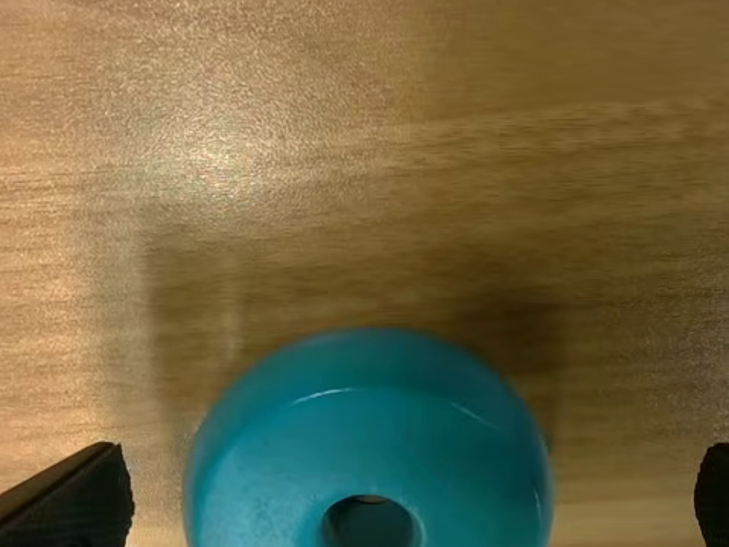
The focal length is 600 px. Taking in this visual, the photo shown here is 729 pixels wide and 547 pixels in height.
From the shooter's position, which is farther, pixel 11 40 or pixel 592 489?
pixel 592 489

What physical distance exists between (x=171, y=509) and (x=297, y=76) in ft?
0.28

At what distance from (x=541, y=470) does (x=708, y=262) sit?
4.7 cm

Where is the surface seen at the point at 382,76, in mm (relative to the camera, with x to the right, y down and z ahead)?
(3, -30, 92)

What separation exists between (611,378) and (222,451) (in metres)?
0.07

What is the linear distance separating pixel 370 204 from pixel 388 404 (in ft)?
0.11

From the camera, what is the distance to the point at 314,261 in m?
0.10

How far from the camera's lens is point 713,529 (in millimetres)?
75

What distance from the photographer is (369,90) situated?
92 mm

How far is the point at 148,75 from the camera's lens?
0.09m

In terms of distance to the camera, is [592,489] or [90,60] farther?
[592,489]

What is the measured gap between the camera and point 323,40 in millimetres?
90

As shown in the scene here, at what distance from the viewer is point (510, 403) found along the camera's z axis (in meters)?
0.10

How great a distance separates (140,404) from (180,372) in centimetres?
1.0

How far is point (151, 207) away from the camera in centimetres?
9.9

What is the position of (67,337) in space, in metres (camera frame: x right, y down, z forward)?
(-0.052, 0.011, 0.107)

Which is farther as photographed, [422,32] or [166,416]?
[166,416]

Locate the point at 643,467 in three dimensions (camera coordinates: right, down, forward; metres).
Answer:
(0.055, 0.038, 0.114)

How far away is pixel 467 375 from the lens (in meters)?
0.09

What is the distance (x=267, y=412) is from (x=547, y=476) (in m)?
0.05

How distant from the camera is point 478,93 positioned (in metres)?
0.09
